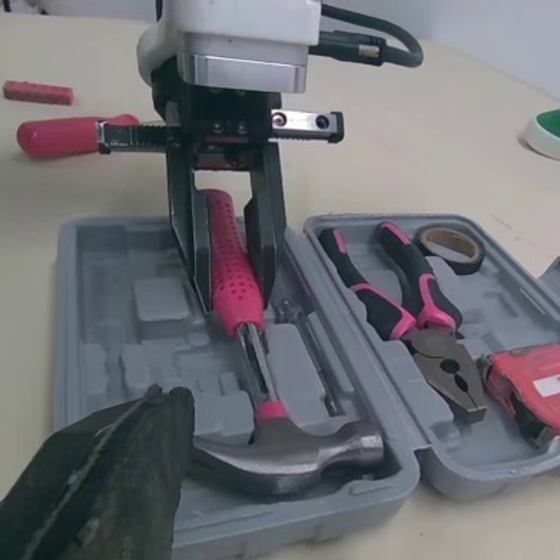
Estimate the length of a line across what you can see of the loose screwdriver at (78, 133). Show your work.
Actual size ≈ 2.5 cm
Opposite edges: (77, 118), (80, 155)
Apparent size = √((80 - 77)² + (155 - 118)²) = 37 px
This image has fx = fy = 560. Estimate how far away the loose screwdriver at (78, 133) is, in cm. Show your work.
Distance = focal length × actual size / apparent size = 560 × 2.5 / 37 = 37.8 cm
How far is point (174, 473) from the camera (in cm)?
8.9
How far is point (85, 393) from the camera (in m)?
0.204
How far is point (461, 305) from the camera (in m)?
0.291
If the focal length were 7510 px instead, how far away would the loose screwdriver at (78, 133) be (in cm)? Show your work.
Distance = focal length × actual size / apparent size = 7510 × 2.5 / 37 = 507.4 cm
